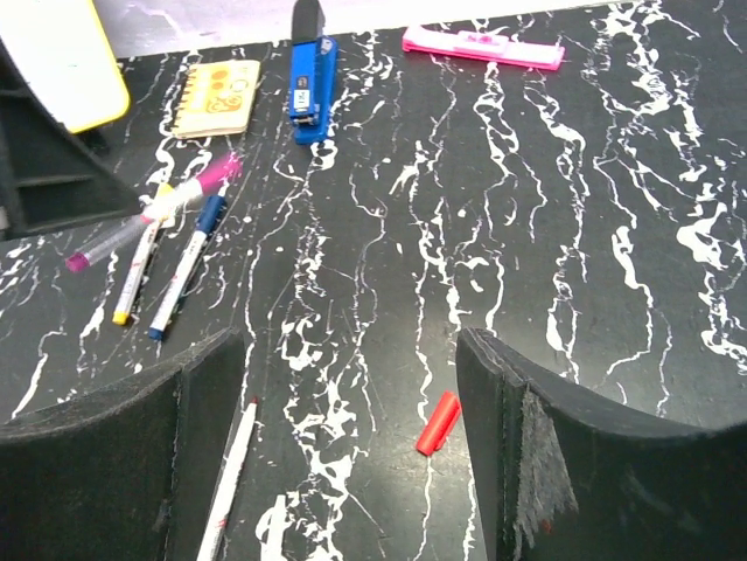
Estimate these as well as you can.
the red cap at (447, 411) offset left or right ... 56mm right
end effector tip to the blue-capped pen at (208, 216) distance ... 303mm
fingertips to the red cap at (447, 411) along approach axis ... 42mm
